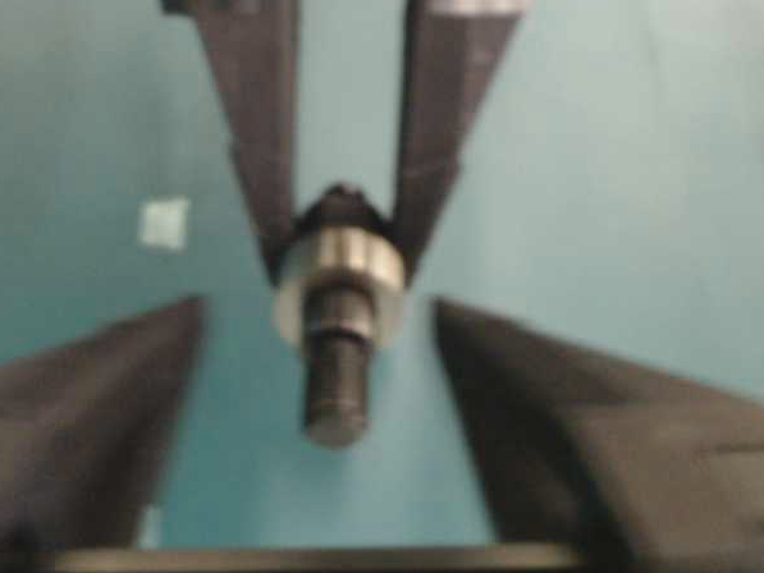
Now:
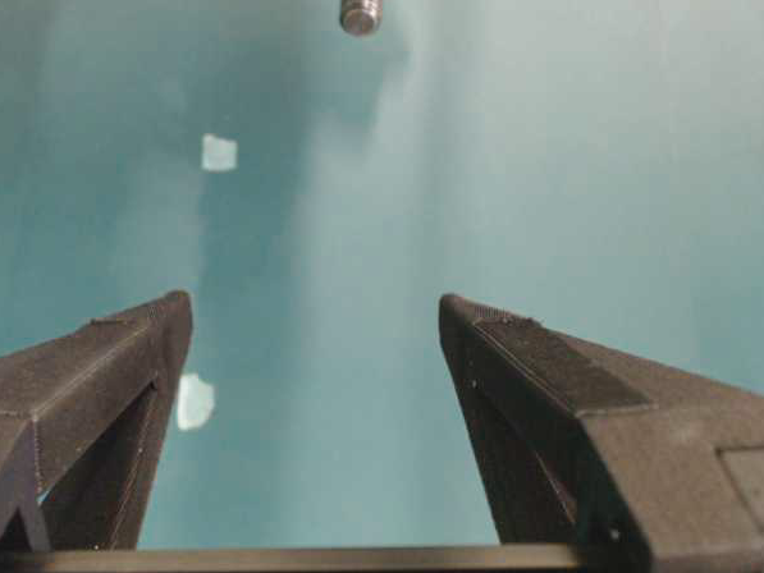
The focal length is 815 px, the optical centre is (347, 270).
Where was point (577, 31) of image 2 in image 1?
[605, 309]
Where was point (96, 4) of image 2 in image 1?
out of view
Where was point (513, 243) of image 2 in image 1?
out of view
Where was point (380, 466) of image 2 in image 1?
out of view
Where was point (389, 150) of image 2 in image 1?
[371, 496]
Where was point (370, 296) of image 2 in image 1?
out of view
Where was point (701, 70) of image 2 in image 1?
[762, 354]
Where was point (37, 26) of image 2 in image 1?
out of view
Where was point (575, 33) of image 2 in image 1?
[602, 313]
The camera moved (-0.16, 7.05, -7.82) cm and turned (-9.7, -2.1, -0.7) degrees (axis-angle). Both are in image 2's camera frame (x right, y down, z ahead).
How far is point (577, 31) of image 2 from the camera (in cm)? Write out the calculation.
Match in image 1: (605, 309)
Lens distortion: small
Without the rotation = (605, 309) rotated by (9.7, 2.1, 0.7) degrees = (640, 174)
Disparity in y = 174 − 31 = 143 px
Pixels from centre = 174 − 270 = -96 px
Depth = (focal length × move down − pixels from centre × move ahead) ÷ disparity = (815 × 7.05 − (-96) × (-7.82)) ÷ 143 = (5745.75 − 750.72) ÷ 143 = 4995.03 ÷ 143 = 34.9 cm
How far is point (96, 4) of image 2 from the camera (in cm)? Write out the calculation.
Match in image 1: out of view, so can't triangulate
Estimated depth ≈ 31.2 cm
